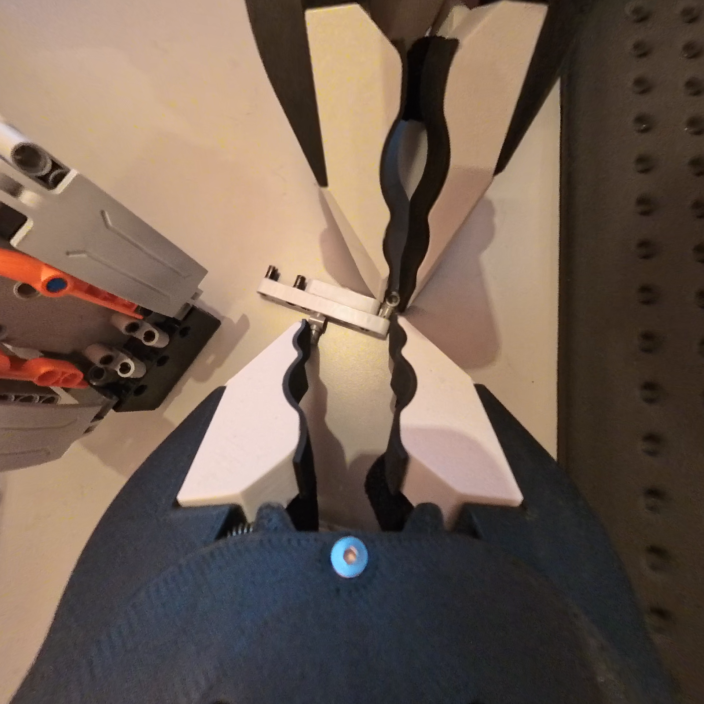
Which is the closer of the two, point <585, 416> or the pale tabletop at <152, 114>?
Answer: Point <585, 416>.
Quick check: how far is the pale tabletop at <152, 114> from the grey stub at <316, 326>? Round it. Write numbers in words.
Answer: Seven inches.
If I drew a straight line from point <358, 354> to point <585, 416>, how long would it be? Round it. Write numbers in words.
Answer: Four inches.
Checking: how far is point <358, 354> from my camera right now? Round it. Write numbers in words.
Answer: Six inches.
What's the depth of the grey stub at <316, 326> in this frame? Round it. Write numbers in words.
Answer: Six inches.
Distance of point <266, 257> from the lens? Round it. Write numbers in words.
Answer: Six inches.
